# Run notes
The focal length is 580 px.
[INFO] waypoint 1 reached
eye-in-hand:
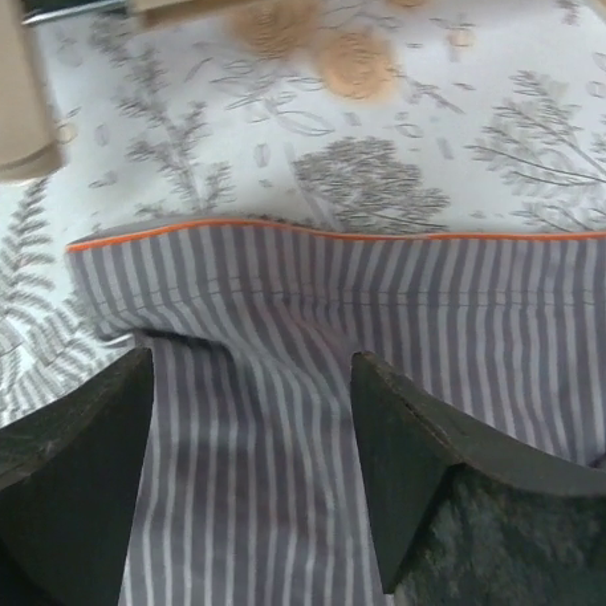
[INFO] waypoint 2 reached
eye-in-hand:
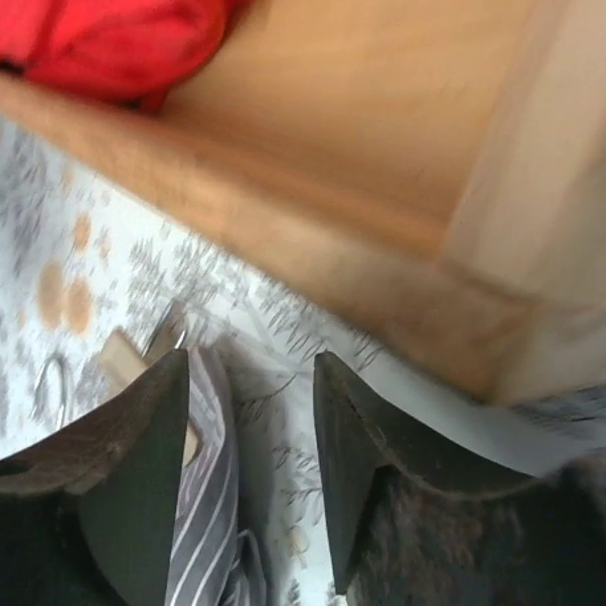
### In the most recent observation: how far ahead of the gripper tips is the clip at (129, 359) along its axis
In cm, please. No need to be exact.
6 centimeters.

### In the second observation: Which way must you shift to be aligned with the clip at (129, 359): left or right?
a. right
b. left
b

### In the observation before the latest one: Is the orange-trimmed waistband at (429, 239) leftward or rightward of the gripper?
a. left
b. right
b

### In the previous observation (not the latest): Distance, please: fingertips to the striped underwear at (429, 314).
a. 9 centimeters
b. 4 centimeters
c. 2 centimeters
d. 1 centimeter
a

